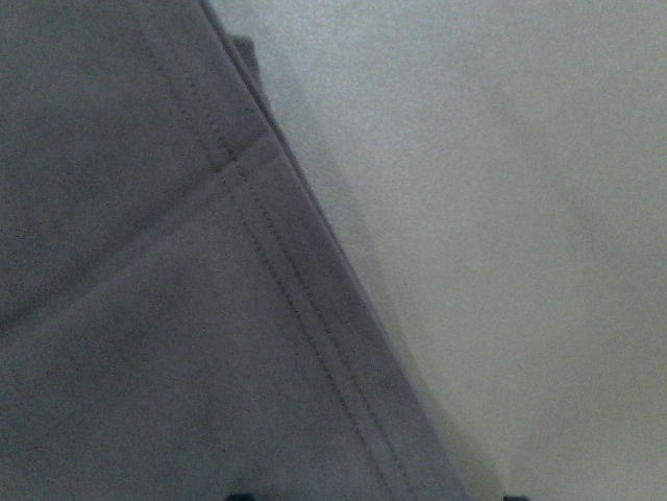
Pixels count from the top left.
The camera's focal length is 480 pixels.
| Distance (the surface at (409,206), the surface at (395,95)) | 35 mm |
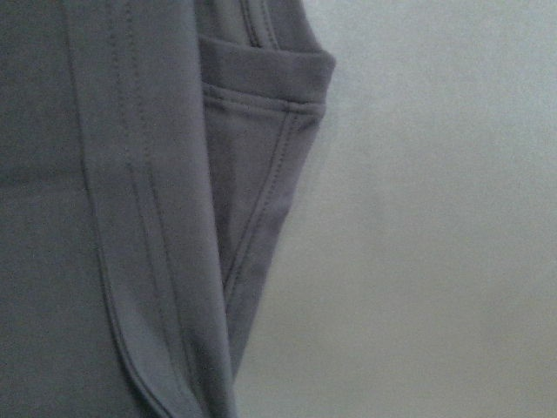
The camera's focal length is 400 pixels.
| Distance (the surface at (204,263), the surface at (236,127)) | 51 mm |
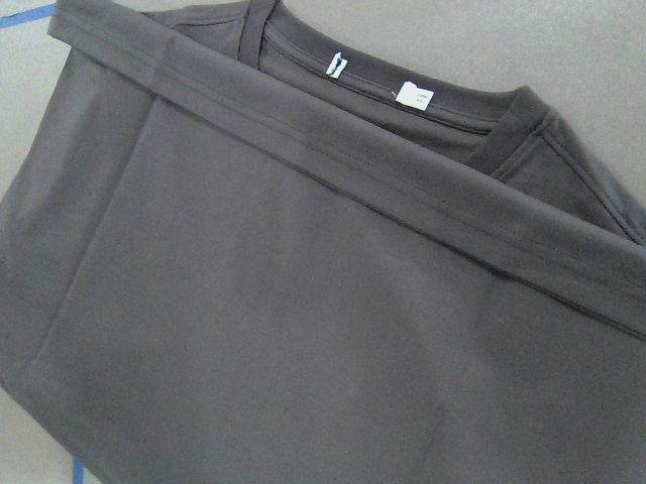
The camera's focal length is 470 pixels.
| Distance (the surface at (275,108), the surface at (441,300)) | 159 mm |
